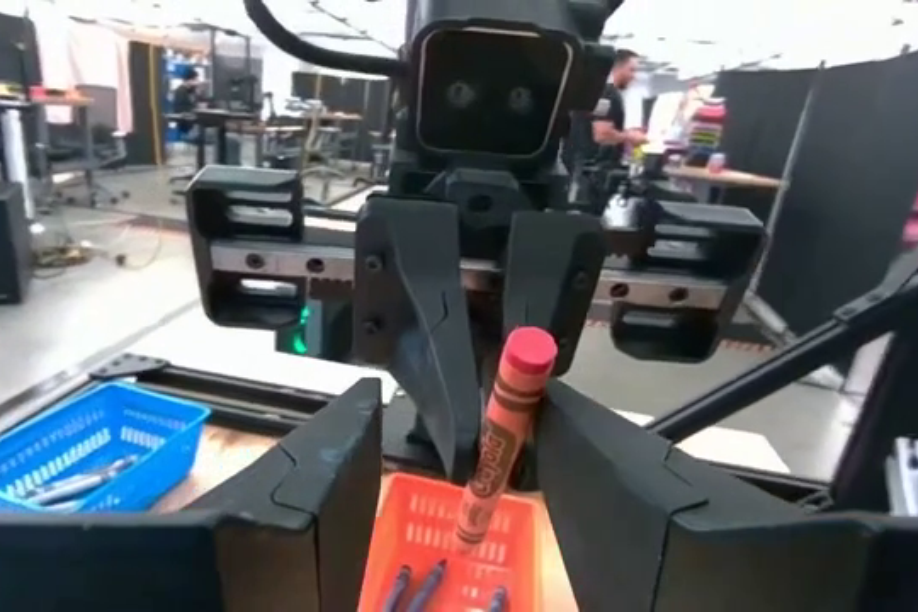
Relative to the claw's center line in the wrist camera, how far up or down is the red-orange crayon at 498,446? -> down: 0.3 inches
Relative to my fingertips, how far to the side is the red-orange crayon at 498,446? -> right: 0.3 inches
